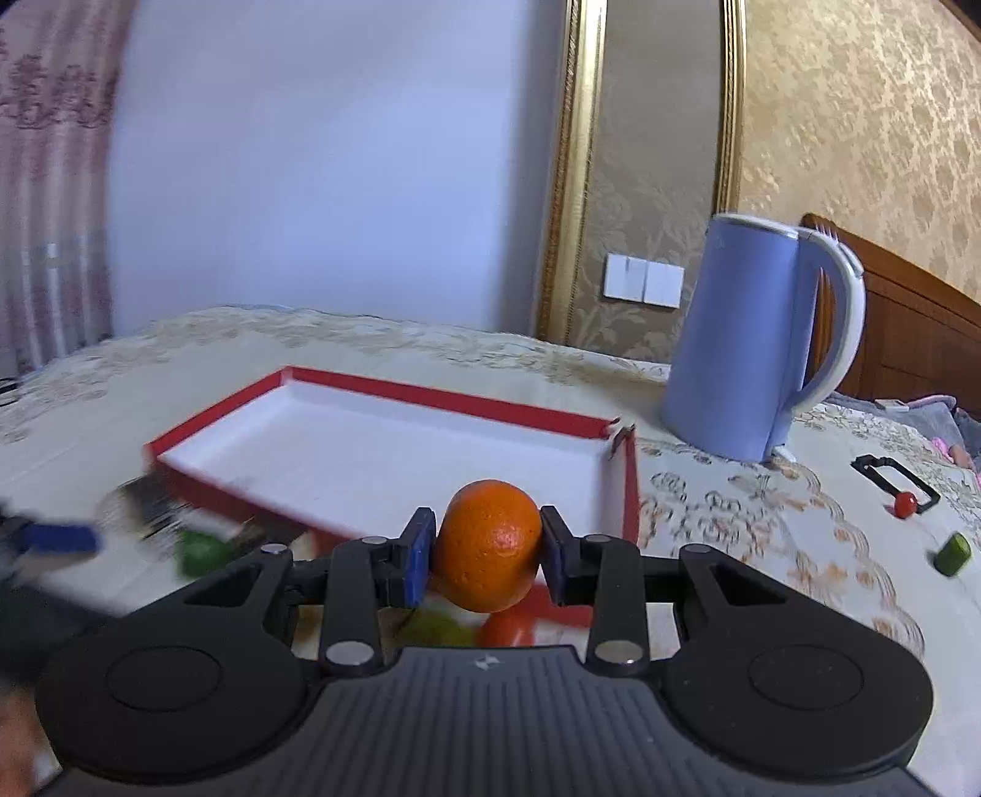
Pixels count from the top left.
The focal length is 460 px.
> Could a parallel gripper set to 3 inches close around the orange at 488,546? True or false?
True
> depth of the orange at 488,546
(Unit: inches) Leave out the unit.
4.6
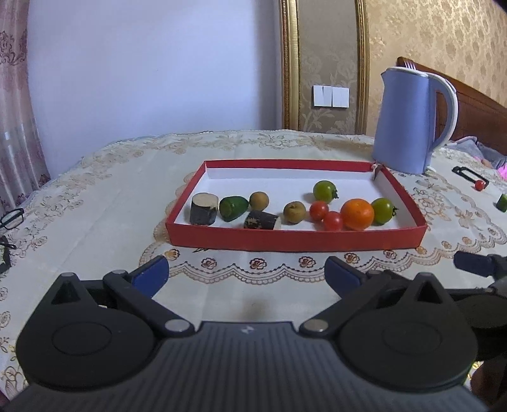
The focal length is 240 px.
> Could a parallel gripper set to 0.7 inches close around the green fruit at 234,208? True or false?
False
> depth of the small brown round fruit at 259,200
(Unit: inches) Leave out the unit.
12.2
